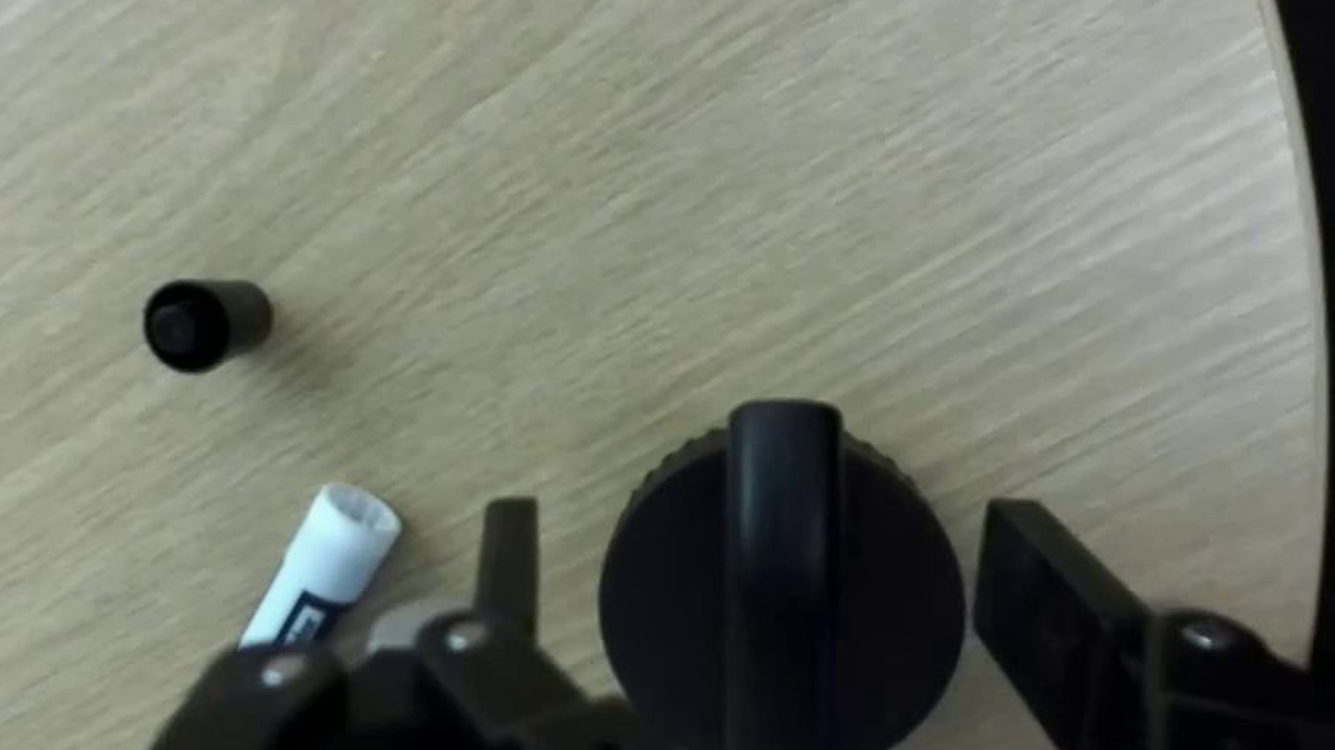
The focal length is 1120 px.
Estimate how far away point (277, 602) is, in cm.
23.6
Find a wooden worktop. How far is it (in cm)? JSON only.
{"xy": [513, 140], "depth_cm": 22.8}
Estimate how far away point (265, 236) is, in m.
0.240
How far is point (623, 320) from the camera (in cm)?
23.1
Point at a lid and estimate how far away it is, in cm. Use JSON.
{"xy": [783, 602], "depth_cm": 17.5}
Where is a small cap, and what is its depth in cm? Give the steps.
Location: (207, 325)
Edge pixels: (143, 326), (271, 326)
Apparent size = 271 − 143 = 128 px
True size ≈ 2.7 cm
Distance = focal length × true size ÷ apparent size = 1120 × 2.7 ÷ 128 = 23.6 cm
